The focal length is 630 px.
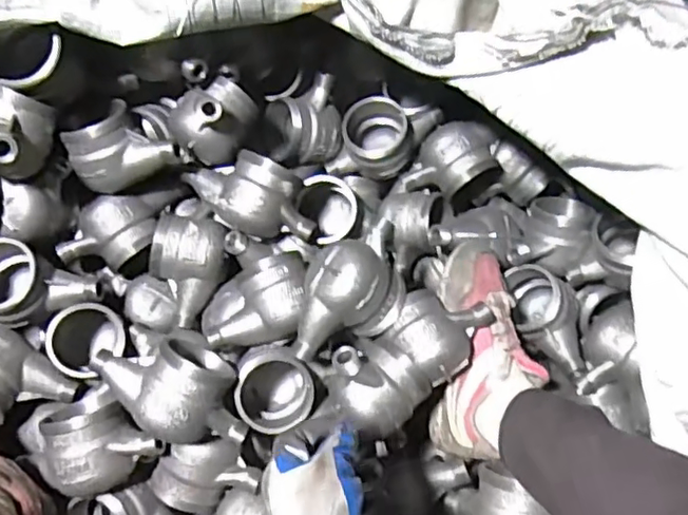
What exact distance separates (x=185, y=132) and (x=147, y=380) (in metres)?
0.264

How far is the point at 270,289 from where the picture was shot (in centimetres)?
65.2

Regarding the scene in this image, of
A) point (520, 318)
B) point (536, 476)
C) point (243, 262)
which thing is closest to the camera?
point (536, 476)

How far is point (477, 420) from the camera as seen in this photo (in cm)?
65.1

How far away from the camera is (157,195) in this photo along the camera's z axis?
0.724 meters

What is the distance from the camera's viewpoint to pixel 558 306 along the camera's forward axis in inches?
27.75

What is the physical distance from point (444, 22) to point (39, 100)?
39.5 centimetres

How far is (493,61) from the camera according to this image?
613 millimetres

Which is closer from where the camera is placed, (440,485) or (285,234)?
(440,485)

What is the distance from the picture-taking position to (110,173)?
65.2 centimetres

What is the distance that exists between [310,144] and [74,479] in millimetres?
436

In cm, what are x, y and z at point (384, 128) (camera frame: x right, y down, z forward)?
(5.1, -16.3, 79.2)

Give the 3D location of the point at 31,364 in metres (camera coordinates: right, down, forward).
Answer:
(-0.318, 0.109, 0.637)

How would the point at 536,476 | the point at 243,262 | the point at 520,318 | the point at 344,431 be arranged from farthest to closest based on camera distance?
1. the point at 520,318
2. the point at 243,262
3. the point at 536,476
4. the point at 344,431

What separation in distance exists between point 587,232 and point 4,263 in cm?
62.8

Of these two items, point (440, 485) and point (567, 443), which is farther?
point (440, 485)

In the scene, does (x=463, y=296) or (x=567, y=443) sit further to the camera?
(x=463, y=296)

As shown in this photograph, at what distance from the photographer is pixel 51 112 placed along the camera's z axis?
611mm

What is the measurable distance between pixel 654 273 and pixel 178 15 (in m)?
0.474

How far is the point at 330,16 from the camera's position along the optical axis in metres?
0.622

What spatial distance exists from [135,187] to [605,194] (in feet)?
1.585

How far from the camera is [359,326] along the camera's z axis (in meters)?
0.637

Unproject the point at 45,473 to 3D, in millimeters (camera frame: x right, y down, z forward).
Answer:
(-289, 209, 609)
